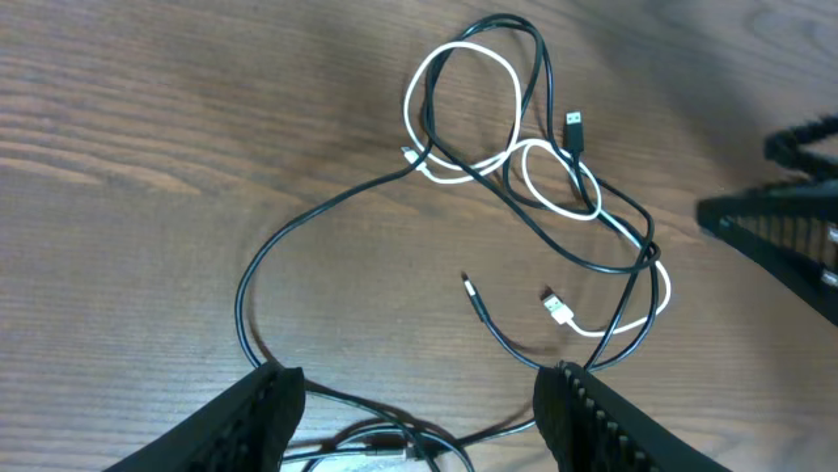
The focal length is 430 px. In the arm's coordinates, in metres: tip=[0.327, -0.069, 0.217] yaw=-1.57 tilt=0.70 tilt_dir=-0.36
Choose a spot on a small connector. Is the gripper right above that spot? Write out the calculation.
Small connector: at (559, 310)
Where the gripper would land: (332, 338)
Error right in the picture ≈ 0.187 m
Error up in the picture ≈ 0.023 m
Picture right, in the arm's axes = (cos(yaw), sin(yaw)) = (cos(-1.57), sin(-1.57)) = (0.001, -1.000)
Picture up, in the arm's axes = (-sin(yaw), cos(yaw)) = (1.000, 0.001)
Move = error right × picture right + error up × picture up = 0.187 × (0.001, -1.000) + 0.023 × (1.000, 0.001) = (0.023, -0.187) m
Goal = tip + move = (0.327, -0.069) + (0.023, -0.187) = (0.350, -0.256) m
Length of the move = √(0.023² + (-0.187)²) = 0.188 m
Lined up (within 0.02 m)? 0.188 ≥ 0.02, so no
